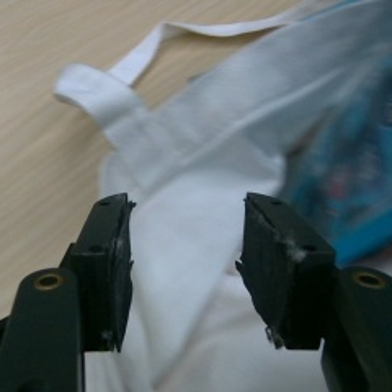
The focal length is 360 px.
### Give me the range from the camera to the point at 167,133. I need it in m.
approximately 0.243 m

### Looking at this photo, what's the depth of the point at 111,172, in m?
approximately 0.236 m

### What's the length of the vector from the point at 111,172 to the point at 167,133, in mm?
approximately 46 mm

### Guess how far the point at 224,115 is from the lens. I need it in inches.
approximately 9.5 in

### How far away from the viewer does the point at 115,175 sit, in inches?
approximately 9.2 in

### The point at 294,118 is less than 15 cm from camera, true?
no

